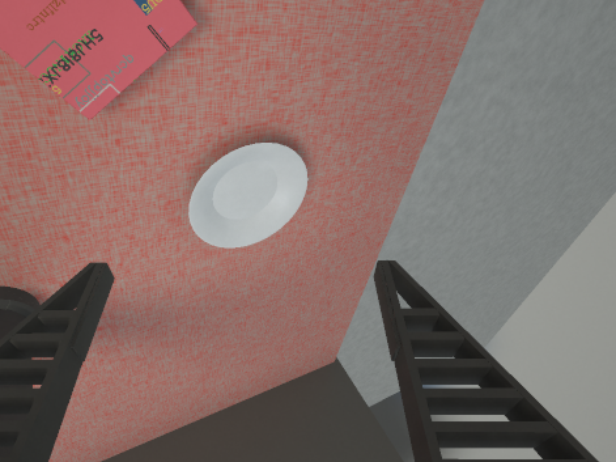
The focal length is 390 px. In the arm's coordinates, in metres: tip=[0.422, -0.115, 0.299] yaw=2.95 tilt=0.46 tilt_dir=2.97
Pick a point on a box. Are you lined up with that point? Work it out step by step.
Box: at (81, 7)
Spot straight below the gripper: (96, 4)
Gap right in the image ≈ -0.009 m
Gap up in the image ≈ 0.000 m
Image right, in the arm's axes = (cos(yaw), sin(yaw)) = (cos(2.95), sin(2.95)) = (-0.982, 0.190)
Image up, in the arm's axes = (-sin(yaw), cos(yaw)) = (-0.190, -0.982)
Move = gap right × image right + gap up × image up = -0.009 × (-0.982, 0.190) + 0.000 × (-0.190, -0.982) = (0.009, -0.002) m
Goal = tip + move = (0.422, -0.115) + (0.009, -0.002) = (0.431, -0.117) m
Length of the move = √(0.009² + (-0.002)²) = 0.009 m
Lined up (within 0.02 m)? 0.009 < 0.02, so yes
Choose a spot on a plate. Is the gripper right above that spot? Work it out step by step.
Plate: at (247, 195)
Spot straight below the gripper: (96, 4)
Gap right in the image ≈ 0.098 m
Gap up in the image ≈ -0.217 m
Image right, in the arm's axes = (cos(yaw), sin(yaw)) = (cos(2.95), sin(2.95)) = (-0.982, 0.190)
Image up, in the arm's axes = (-sin(yaw), cos(yaw)) = (-0.190, -0.982)
Move = gap right × image right + gap up × image up = 0.098 × (-0.982, 0.190) + (-0.217) × (-0.190, -0.982) = (-0.055, 0.232) m
Goal = tip + move = (0.422, -0.115) + (-0.055, 0.232) = (0.367, 0.117) m
Length of the move = √((-0.055)² + 0.232²) = 0.238 m
Lined up (within 0.02 m)? 0.238 ≥ 0.02, so no
